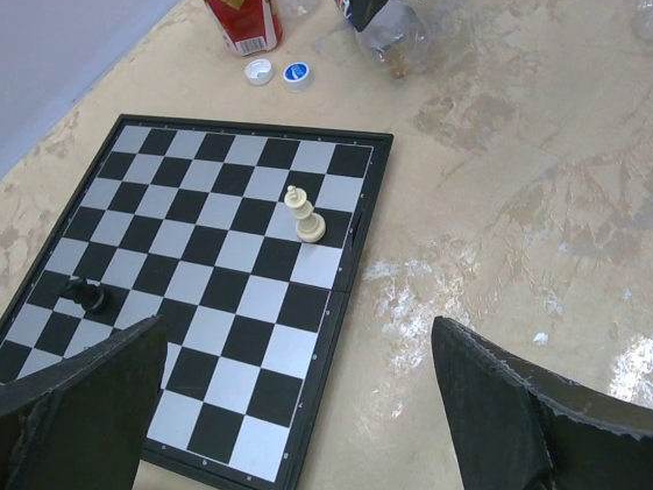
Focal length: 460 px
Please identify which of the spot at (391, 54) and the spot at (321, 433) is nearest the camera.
the spot at (321, 433)
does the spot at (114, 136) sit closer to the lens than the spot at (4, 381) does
no
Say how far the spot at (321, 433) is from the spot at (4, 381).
roughly 28.1 centimetres
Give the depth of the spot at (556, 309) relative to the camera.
roughly 33.4 centimetres
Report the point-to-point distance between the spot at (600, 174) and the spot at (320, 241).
roughly 23.9 centimetres
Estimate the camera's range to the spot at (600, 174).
roughly 37.7 centimetres
